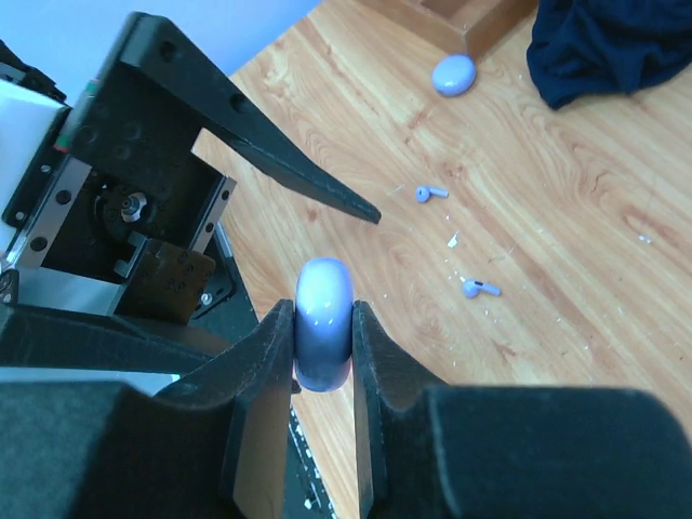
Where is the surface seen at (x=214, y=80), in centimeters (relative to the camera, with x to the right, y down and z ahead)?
(-5.1, -7.0, 16.7)

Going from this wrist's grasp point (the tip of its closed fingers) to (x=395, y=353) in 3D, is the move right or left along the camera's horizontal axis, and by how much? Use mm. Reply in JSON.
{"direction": "right", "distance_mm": 19}

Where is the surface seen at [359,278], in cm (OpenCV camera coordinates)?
(1.8, 2.3, 44.9)

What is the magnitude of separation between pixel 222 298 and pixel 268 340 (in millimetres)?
423

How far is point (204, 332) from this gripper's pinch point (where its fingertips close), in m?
0.09

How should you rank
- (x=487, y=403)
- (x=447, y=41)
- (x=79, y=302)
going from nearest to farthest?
(x=487, y=403) < (x=79, y=302) < (x=447, y=41)

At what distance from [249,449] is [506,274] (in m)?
0.36

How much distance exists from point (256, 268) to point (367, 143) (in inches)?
8.04

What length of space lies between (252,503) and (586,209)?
39.5cm

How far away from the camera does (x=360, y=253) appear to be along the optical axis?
1.508 feet

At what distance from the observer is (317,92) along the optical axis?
0.59 metres

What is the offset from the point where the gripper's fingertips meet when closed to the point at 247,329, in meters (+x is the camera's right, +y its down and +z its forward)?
(-0.104, 0.064, 0.335)

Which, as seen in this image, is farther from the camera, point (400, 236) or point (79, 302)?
point (400, 236)

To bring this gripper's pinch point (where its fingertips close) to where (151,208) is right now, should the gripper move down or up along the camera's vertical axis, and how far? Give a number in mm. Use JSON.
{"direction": "up", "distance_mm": 43}

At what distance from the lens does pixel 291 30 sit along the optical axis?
26.46 inches

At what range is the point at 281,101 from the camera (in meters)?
0.61

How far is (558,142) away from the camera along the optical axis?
415 millimetres

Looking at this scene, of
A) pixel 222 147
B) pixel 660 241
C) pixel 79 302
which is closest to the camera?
pixel 79 302

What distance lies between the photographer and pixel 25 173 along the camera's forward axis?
151 mm

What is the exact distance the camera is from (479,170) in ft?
1.44

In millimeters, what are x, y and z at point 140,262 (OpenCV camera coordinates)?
(-93, 2, 192)

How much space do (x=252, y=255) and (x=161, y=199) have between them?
337mm

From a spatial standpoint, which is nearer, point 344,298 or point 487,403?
point 487,403

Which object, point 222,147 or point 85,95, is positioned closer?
point 85,95

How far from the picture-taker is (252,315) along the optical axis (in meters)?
0.49

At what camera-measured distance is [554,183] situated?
1.315ft

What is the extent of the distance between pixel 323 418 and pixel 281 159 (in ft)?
0.98
